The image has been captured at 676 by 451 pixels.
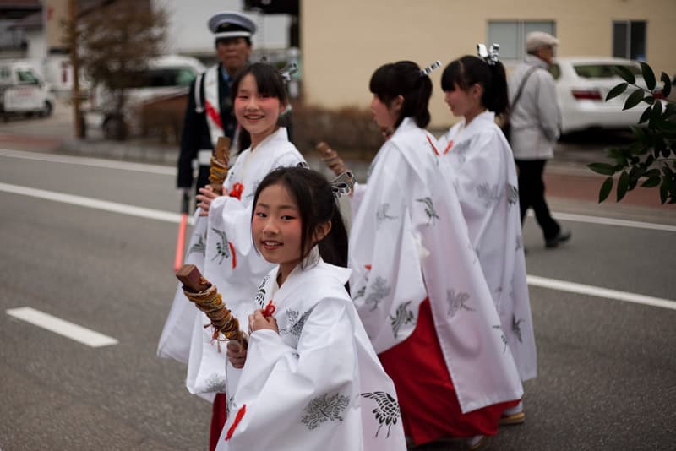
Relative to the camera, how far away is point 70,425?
4.16 meters

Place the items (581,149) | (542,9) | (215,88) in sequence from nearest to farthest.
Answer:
(215,88)
(581,149)
(542,9)

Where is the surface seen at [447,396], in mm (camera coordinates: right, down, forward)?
(470, 734, 3799)

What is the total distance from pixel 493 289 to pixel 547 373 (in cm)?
89

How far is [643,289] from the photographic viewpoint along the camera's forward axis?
6.51 metres

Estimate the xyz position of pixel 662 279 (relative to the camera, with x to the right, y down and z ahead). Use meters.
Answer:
(2.49, 0.42, 6.78)

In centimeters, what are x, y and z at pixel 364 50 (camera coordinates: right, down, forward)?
(56, -372, 1878)

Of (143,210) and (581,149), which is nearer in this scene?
(143,210)

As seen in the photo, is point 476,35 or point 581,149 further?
point 476,35

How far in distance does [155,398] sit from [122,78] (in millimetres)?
14402

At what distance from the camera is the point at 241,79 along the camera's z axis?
3.59 m

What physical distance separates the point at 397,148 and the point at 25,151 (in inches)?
577

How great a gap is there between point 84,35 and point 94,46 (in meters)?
0.51

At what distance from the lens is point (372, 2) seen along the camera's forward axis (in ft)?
61.3

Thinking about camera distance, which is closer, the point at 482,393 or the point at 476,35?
the point at 482,393

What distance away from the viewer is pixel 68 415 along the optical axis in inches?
169

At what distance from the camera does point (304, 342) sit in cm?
239

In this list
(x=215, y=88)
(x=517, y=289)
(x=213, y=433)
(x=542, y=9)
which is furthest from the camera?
(x=542, y=9)

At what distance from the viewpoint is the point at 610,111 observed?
47.0 ft

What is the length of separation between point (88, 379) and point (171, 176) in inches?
330

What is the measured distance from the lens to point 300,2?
64.5 feet

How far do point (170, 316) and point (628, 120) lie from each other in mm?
12038

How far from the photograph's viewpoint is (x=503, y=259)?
167 inches
